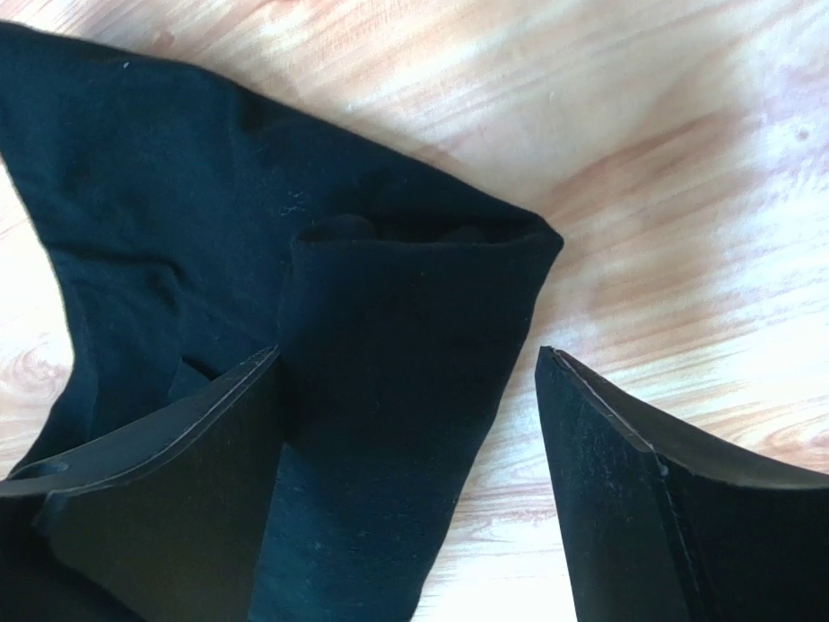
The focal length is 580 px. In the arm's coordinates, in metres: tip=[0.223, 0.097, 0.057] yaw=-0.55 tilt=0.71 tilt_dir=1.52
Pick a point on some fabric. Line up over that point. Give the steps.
Fabric: at (247, 232)
Where the gripper would land: (424, 351)
Error right in the picture ≈ -0.078 m
Error up in the picture ≈ 0.025 m
Picture right, in the arm's axes = (cos(yaw), sin(yaw)) = (cos(-0.55), sin(-0.55)) = (0.853, -0.523)
Picture up, in the arm's axes = (-sin(yaw), cos(yaw)) = (0.523, 0.853)
Move = error right · picture right + error up · picture up = -0.078 · (0.853, -0.523) + 0.025 · (0.523, 0.853) = (-0.053, 0.062) m
Goal = tip + move = (0.223, 0.097) + (-0.053, 0.062) = (0.170, 0.159) m
Distance to move = √((-0.053)² + 0.062²) = 0.082 m
Lined up before the move (within 0.02 m)? 0.082 ≥ 0.02, so no
